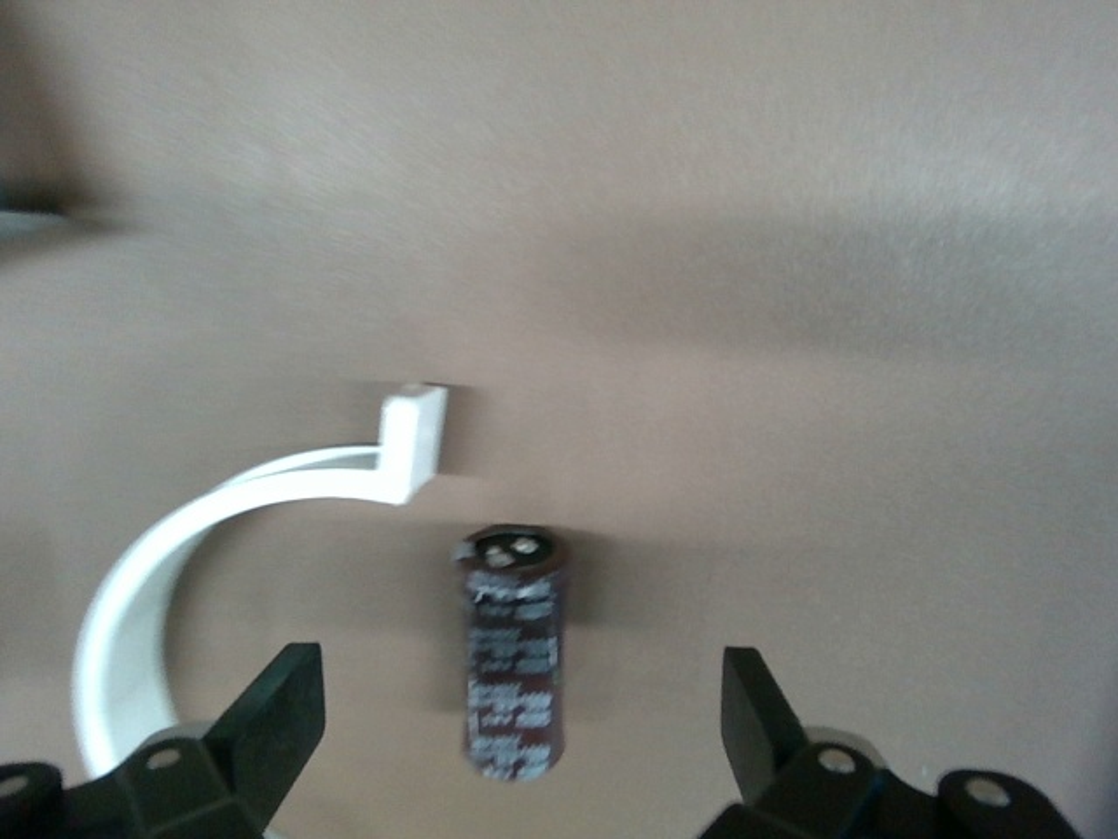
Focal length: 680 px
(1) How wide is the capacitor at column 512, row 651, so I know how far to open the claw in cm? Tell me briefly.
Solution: 2.4 centimetres wide.
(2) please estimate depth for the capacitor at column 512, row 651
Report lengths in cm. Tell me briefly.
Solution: 16.8 centimetres.
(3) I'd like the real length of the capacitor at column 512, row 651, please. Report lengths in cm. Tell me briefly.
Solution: 6.7 centimetres, roughly.
